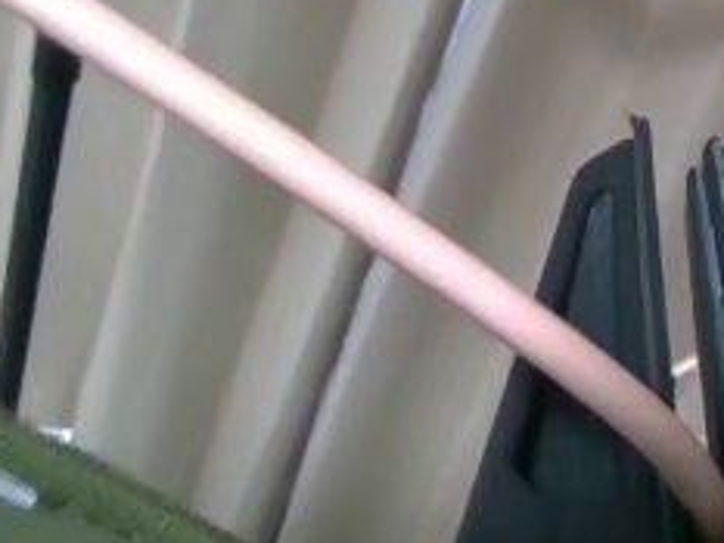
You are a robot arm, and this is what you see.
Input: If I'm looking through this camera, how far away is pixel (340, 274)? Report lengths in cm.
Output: 90.4
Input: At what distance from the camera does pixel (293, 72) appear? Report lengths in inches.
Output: 31.5
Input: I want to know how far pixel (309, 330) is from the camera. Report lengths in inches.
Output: 37.7
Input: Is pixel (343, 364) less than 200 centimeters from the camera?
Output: yes
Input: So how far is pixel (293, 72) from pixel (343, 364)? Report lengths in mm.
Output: 294
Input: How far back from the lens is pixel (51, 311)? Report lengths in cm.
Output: 119.0
